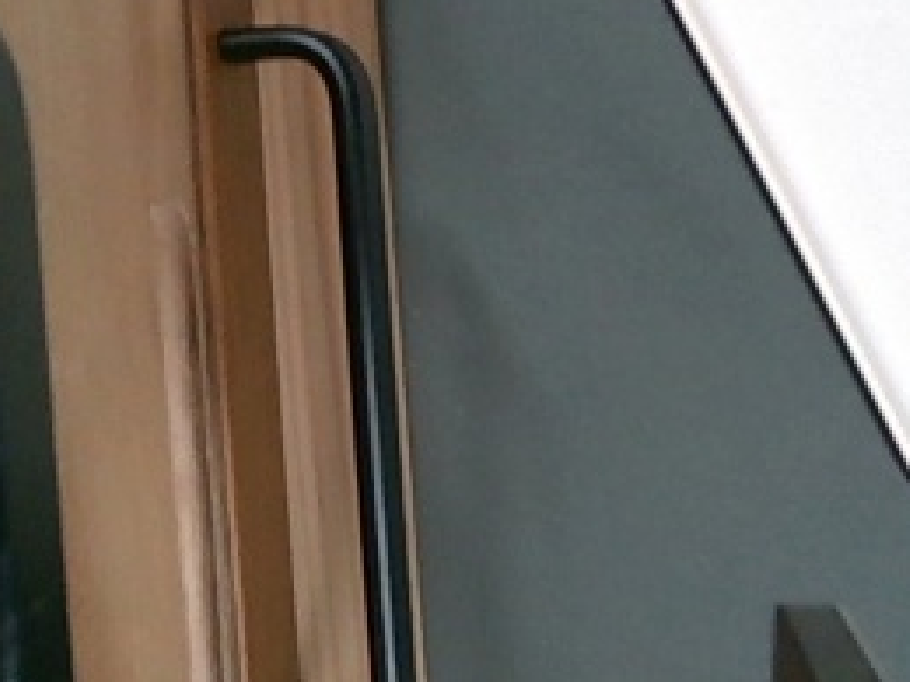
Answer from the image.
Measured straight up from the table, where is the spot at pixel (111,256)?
About 188 mm.
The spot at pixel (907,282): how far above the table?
About 0 mm.
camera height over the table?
About 408 mm.
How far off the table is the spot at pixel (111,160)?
About 186 mm.
